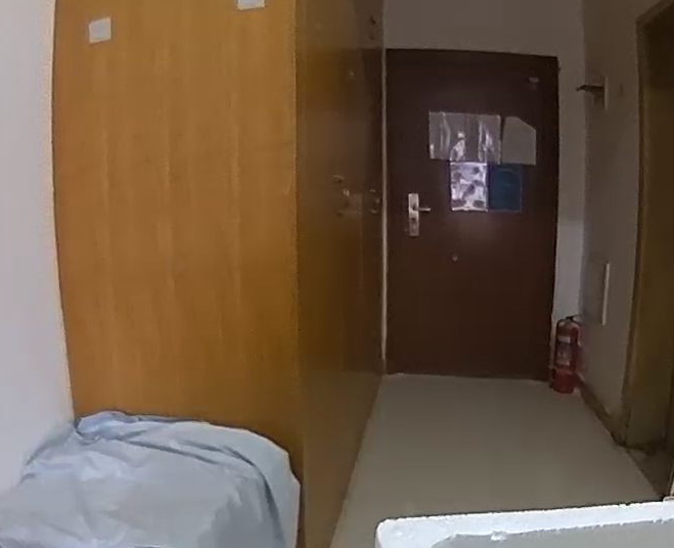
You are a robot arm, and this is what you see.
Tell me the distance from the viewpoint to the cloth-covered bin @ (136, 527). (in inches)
39.6 in
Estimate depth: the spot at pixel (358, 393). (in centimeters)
255.6 cm
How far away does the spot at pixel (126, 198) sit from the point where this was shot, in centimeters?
139.0 cm
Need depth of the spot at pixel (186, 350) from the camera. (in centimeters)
141.2 cm
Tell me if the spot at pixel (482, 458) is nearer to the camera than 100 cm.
Nope
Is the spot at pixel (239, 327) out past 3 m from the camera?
Nope
